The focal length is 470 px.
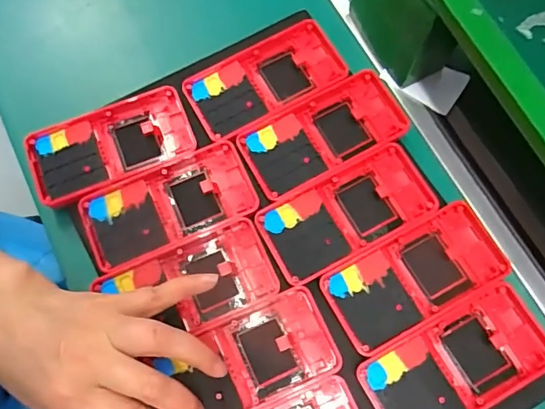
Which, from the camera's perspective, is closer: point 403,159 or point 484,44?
point 484,44

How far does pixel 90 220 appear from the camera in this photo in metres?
0.337

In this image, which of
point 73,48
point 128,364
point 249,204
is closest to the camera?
point 128,364

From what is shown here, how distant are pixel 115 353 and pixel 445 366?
0.211 meters

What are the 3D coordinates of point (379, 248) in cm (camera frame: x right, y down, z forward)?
(7.5, 3.1, 32.8)

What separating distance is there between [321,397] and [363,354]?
0.039 m

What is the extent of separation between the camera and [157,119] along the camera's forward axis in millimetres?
374

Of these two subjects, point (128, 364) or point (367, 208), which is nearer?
point (128, 364)

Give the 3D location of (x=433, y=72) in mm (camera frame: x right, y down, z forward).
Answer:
(134, -110, 400)

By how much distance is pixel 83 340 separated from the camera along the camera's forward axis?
0.258 m

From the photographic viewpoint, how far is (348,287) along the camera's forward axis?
32.3 centimetres

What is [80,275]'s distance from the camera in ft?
1.112

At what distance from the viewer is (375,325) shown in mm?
314

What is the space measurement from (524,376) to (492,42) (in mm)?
212

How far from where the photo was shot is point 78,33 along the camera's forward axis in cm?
95.6

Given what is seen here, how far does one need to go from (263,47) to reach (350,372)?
0.259 metres

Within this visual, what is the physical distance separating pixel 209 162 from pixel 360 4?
189mm

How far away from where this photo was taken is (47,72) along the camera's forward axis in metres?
1.032

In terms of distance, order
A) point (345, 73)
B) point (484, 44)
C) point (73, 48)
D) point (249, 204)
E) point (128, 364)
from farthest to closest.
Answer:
point (73, 48) → point (345, 73) → point (249, 204) → point (484, 44) → point (128, 364)

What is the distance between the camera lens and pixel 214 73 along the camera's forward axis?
1.242 feet

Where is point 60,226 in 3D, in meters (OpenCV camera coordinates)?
(-0.161, 0.017, 0.350)

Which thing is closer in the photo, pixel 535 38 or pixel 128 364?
pixel 128 364

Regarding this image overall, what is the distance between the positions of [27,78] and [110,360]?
97.8 cm
